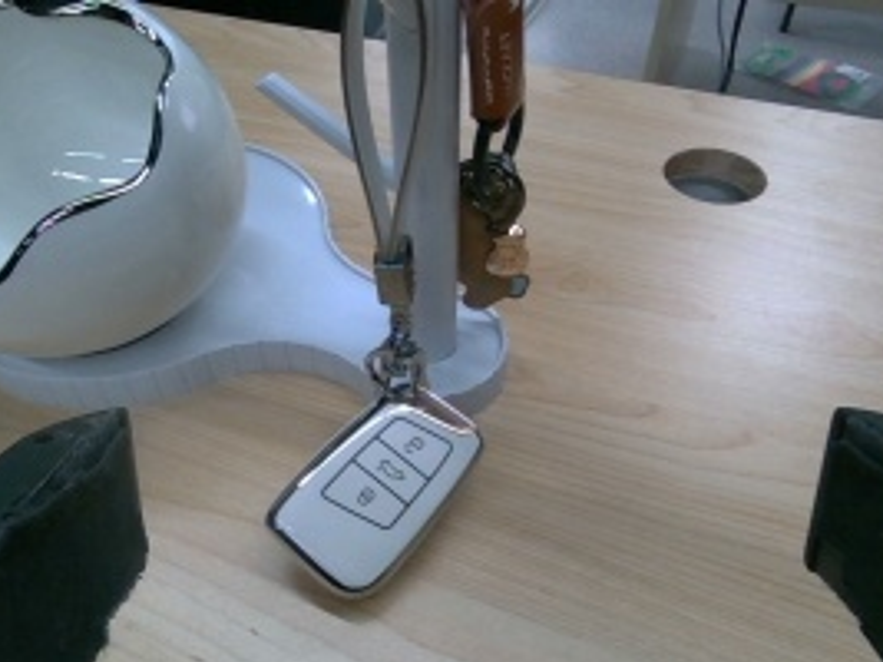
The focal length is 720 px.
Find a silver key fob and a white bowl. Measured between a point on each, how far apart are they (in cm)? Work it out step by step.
Silver key fob: pixel (355, 511), depth: about 21.1 cm
White bowl: pixel (38, 167), depth: about 29.0 cm
Offset across the image: about 18.6 cm
Depth offset = 29.0 - 21.1 = 7.9 cm
Straight-line distance = sqrt(offset across the image^2 + depth offset^2) = sqrt(18.6^2 + 7.9^2) = 20.2 cm
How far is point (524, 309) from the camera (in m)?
0.298
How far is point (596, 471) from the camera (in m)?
0.246
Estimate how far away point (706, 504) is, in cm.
23.5
